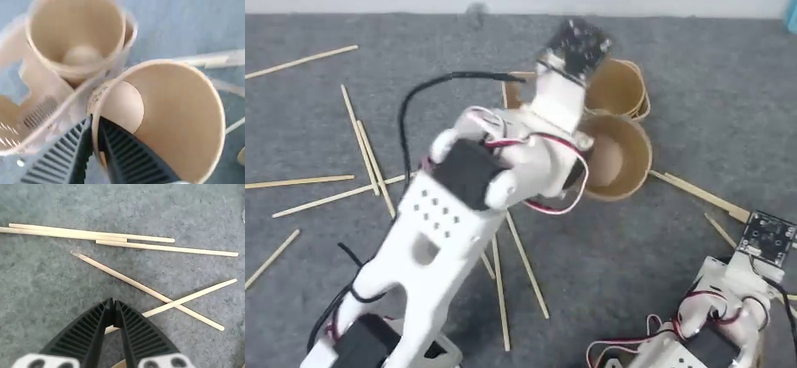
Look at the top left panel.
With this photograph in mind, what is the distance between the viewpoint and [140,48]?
0.364 m

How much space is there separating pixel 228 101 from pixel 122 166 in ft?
0.982

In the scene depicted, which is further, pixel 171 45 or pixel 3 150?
pixel 171 45

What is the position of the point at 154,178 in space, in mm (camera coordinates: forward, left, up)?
(87, -12, -33)

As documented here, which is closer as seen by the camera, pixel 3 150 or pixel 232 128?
pixel 3 150

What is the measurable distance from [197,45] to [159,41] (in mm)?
62

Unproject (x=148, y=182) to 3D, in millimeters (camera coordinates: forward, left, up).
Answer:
(85, -10, -34)

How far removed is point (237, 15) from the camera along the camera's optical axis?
39.8 cm

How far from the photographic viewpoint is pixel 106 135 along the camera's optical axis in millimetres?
117

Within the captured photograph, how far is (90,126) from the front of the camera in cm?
12.6

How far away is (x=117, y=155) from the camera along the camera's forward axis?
0.101 m

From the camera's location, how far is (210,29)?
1.261 feet

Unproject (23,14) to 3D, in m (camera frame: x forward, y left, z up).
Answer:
(0.371, 0.163, 0.127)

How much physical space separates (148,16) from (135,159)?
1.079 ft

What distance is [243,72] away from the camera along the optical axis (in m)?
0.365

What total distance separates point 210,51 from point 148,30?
10.4cm

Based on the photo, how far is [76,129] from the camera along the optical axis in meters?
0.120

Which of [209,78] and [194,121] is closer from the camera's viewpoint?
[194,121]

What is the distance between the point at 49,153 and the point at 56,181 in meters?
0.018

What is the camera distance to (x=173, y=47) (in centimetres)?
36.9

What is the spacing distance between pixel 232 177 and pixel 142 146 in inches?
10.42
